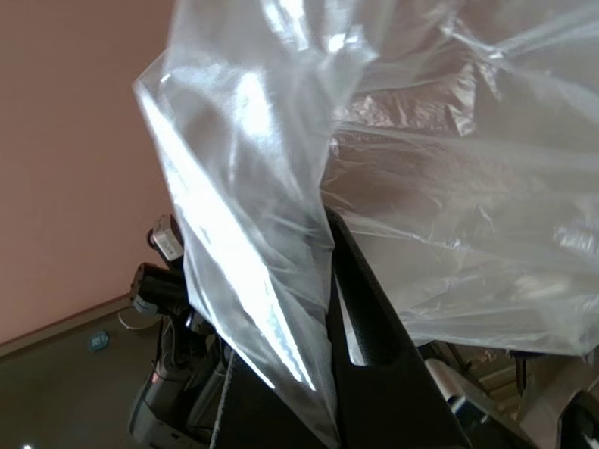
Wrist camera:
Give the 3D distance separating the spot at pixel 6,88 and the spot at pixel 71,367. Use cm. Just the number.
46.1
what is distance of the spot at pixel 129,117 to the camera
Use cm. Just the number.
69.6
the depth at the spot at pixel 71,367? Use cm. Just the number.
80.6
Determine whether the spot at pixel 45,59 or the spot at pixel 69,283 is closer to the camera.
spot at pixel 45,59
